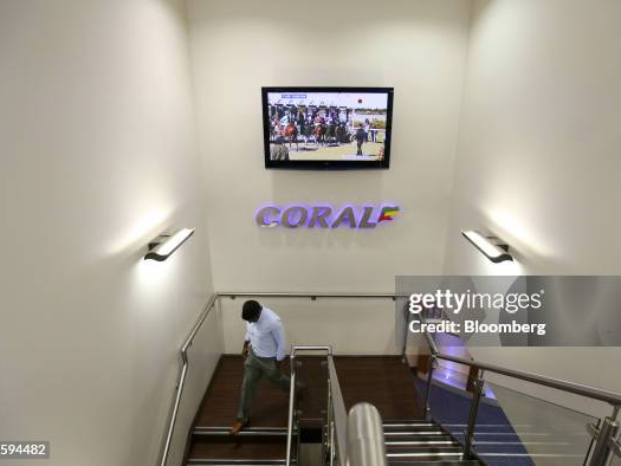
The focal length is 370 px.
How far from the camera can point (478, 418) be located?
288cm

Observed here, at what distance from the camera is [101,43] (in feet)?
8.74

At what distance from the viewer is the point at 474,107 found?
4235mm

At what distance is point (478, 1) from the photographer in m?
4.13

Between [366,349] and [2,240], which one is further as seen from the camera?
[366,349]

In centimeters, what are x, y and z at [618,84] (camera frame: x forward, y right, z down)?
(212, 187, -90)

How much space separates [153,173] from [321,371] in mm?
3669

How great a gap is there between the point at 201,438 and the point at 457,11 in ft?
19.7

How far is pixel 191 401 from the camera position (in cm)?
452

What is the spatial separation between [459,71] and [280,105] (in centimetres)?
231

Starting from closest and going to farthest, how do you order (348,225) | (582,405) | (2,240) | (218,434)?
1. (2,240)
2. (582,405)
3. (218,434)
4. (348,225)

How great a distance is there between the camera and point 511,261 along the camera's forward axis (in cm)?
336

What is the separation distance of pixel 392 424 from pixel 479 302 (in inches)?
69.4

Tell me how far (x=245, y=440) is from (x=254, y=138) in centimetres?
377

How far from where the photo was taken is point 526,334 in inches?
125

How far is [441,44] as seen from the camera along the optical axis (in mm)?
4456

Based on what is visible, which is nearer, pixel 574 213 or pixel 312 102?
pixel 574 213

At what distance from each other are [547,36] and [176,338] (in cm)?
449

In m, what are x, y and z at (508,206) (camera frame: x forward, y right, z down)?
(3.45, 1.92, -0.26)

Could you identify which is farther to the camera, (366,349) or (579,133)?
(366,349)

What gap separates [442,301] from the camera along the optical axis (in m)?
5.24

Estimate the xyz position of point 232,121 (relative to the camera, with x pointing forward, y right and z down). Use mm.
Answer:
(4844, -1011, -1461)

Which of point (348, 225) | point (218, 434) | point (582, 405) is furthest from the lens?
point (348, 225)
